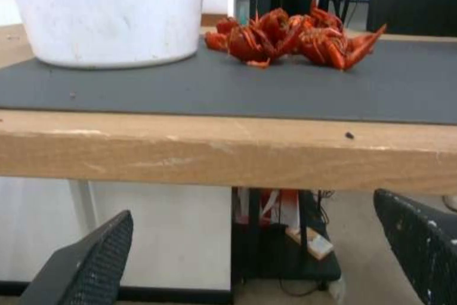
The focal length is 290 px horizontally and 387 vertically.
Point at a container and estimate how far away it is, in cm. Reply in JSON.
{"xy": [89, 16], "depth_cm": 25.2}
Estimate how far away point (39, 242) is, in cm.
104.7
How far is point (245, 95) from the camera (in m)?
0.219
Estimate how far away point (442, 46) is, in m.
0.478
